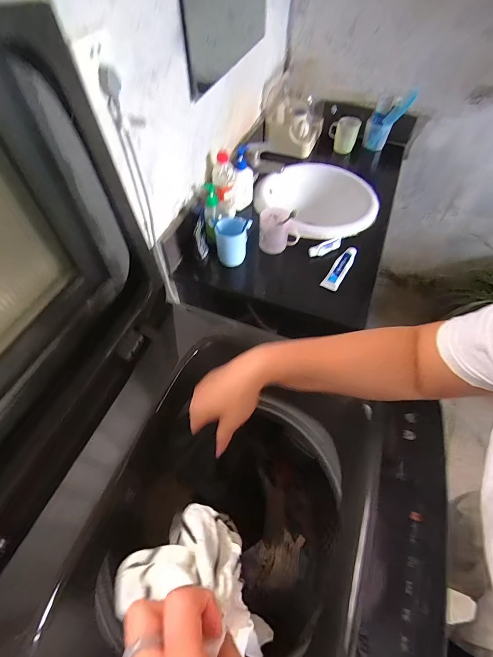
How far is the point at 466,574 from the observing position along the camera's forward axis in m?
0.564

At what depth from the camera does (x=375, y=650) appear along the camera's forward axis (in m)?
0.479

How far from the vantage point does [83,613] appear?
15.08 inches

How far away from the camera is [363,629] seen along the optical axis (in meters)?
0.497

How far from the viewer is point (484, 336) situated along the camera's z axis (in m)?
0.294

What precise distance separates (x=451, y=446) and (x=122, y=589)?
1.478 m

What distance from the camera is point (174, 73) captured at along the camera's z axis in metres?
0.670

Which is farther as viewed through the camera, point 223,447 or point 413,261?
point 413,261

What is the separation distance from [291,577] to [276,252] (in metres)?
0.840

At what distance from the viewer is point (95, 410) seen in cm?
50.8

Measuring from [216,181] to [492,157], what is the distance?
110.1 centimetres

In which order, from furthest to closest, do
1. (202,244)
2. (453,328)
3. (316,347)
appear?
1. (202,244)
2. (316,347)
3. (453,328)

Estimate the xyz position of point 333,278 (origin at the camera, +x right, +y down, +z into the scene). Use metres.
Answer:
(0.237, -0.138, 0.888)

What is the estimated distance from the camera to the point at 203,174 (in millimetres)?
898

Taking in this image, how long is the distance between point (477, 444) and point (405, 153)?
1.215m

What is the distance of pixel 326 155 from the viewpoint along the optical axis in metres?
1.278

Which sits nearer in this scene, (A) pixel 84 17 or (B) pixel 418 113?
(A) pixel 84 17

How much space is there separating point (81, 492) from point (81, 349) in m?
0.858

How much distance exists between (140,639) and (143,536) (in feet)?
1.670

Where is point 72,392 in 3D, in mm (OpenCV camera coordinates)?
(-372, 137, 695)

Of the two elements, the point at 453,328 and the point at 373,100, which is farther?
the point at 373,100

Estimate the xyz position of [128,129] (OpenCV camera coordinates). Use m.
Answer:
(-0.209, -0.354, 0.577)

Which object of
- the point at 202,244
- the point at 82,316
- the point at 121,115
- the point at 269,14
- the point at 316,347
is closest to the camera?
the point at 316,347
